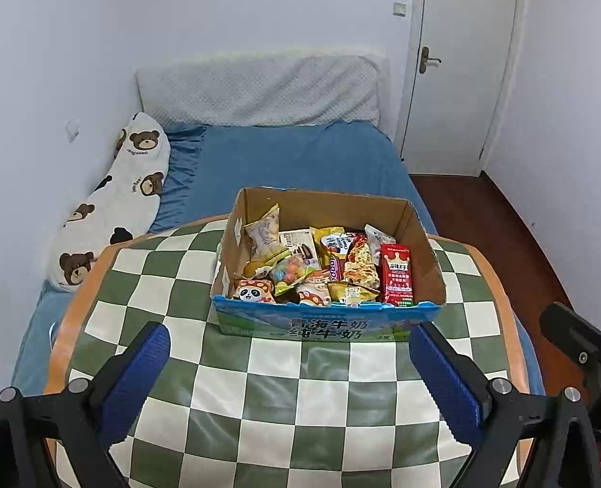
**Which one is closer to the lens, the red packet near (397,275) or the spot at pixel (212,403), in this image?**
The spot at pixel (212,403).

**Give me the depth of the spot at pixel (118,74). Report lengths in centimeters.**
119.9cm.

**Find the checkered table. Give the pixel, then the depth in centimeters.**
(286,429), 37.9cm

